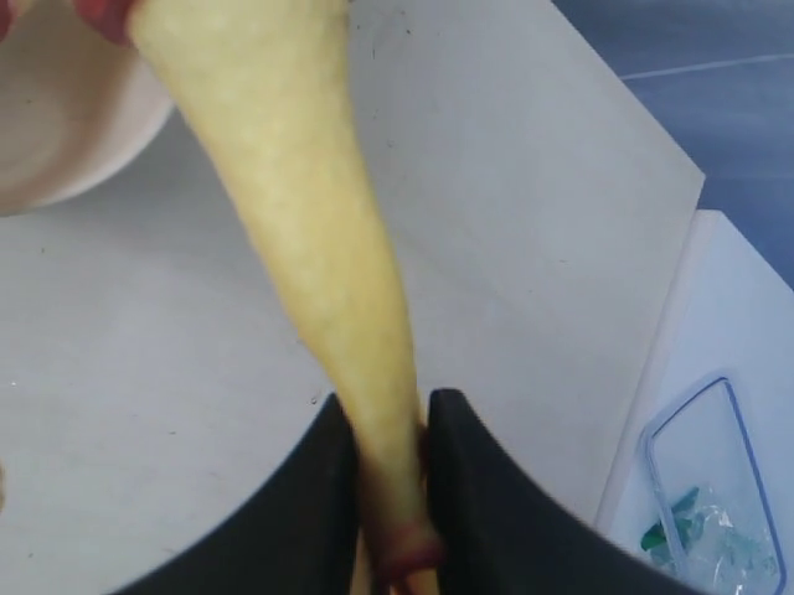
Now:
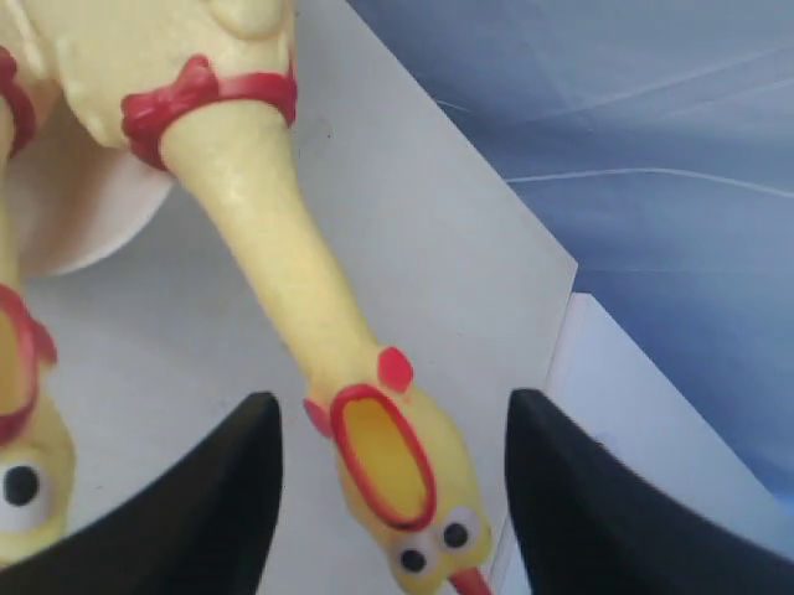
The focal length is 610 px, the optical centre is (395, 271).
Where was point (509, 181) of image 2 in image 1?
[625, 79]
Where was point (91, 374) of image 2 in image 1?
[154, 313]
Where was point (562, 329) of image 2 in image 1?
[684, 251]
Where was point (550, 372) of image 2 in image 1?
[667, 304]
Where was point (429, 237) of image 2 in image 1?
[529, 149]
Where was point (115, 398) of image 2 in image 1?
[183, 338]
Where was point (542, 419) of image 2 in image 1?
on the gripper
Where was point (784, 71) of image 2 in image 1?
out of view
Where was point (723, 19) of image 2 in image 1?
out of view
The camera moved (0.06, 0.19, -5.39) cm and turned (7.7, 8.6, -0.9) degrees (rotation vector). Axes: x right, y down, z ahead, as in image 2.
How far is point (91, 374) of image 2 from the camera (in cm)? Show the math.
Same point in image 1: (154, 313)
Lens distortion: small
Corrected for the turn = (154, 313) rotated by (-7.7, -8.6, 0.9) degrees = (33, 398)
Parallax in x = 33 - 91 = -58 px
Pixels from centre = 33 - 395 = -362 px
Depth = (focal length * move right - pixels from centre * move ahead) / parallax = (610 * 0.06 - (-362) * (-5.39)) / (-58) = (36.6 - 1951.18) / (-58) = -1914.58 / (-58) = 33.0 cm
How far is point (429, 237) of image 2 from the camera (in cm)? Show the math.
Same point in image 1: (529, 149)
Lens distortion: small
Corrected for the turn = (529, 149) rotated by (-7.7, -8.6, 0.9) degrees = (435, 236)
Parallax in x = 435 - 429 = 6 px, too small to triangulate
Estimated depth ≈ 50.5 cm
